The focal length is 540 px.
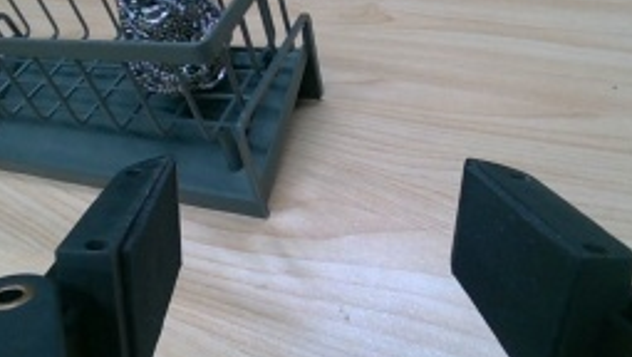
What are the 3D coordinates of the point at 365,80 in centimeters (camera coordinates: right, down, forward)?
(2.9, -5.9, 32.8)

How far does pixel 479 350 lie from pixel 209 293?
11.8 cm

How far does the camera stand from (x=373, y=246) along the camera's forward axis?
249 mm

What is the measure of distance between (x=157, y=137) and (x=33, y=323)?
0.245 m

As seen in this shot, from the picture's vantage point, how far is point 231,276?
0.822 ft

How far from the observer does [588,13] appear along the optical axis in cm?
33.3

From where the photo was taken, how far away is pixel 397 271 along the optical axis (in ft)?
0.783

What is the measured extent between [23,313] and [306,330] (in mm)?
176

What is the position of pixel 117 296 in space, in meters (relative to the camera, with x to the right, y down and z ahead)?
(-0.026, 0.016, 0.069)

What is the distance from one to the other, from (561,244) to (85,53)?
0.208 metres

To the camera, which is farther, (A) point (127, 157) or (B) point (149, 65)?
(A) point (127, 157)

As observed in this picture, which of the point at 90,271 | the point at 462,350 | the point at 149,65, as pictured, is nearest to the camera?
the point at 90,271

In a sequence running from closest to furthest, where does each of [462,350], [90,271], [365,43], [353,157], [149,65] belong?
[90,271] → [462,350] → [149,65] → [353,157] → [365,43]

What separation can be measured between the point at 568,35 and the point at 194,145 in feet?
0.734

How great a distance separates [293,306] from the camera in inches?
9.28

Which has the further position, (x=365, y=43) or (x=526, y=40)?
(x=365, y=43)

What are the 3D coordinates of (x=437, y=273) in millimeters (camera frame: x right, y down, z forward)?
(51, 41, 235)

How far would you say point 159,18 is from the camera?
0.234 metres

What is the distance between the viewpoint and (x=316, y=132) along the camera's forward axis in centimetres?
30.5

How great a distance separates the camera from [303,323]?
229mm

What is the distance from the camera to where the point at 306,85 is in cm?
31.9

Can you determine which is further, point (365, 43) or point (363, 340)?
point (365, 43)
